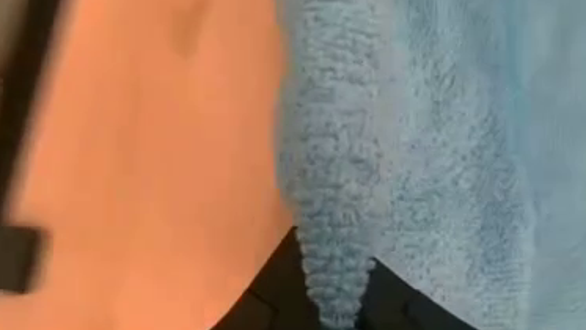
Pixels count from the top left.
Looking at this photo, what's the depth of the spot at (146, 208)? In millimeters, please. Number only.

189

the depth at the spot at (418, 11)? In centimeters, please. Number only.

17.0

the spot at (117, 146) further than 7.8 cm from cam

Yes.

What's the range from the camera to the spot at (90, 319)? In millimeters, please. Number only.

185

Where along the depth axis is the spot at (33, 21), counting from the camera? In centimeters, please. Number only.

20.2

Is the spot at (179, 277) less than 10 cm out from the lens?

No.

